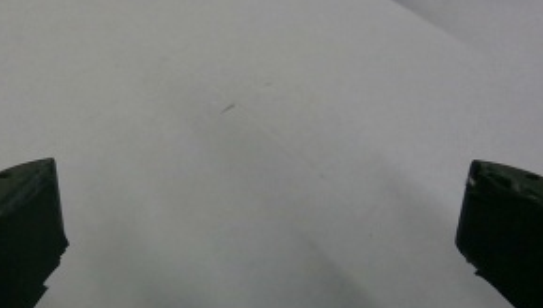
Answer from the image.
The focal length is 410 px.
- Which of pixel (121, 36) and pixel (374, 230) is at the greater distance from the camera?
- The farther one is pixel (121, 36).
- Is pixel (327, 265) nearer than 0.2m to the camera or not? Answer yes or no.
- Yes
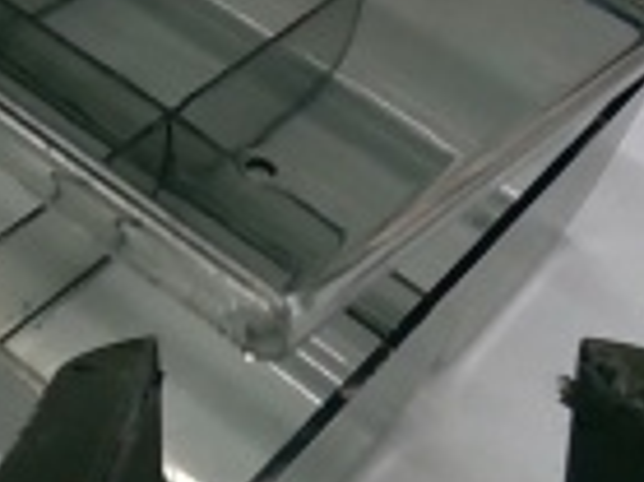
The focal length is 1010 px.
- Which of pixel (122, 419) and pixel (572, 271) is at the greater distance from the camera?
- The farther one is pixel (572, 271).
- Is pixel (257, 391) nearer than 0.1m to the camera or not? Answer yes or no.
- No
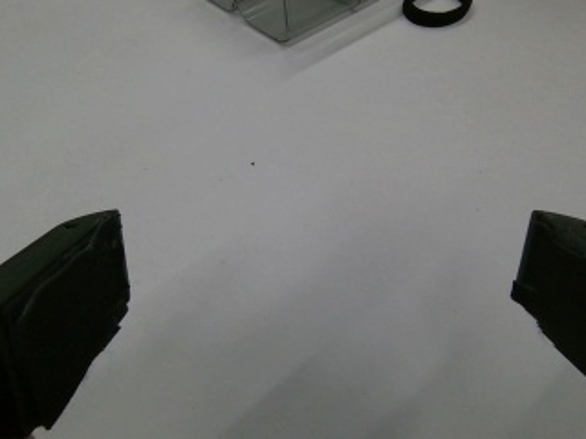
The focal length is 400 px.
- Is pixel (414, 21) nearer than 0.1m to the camera or not? Answer yes or no.
- No
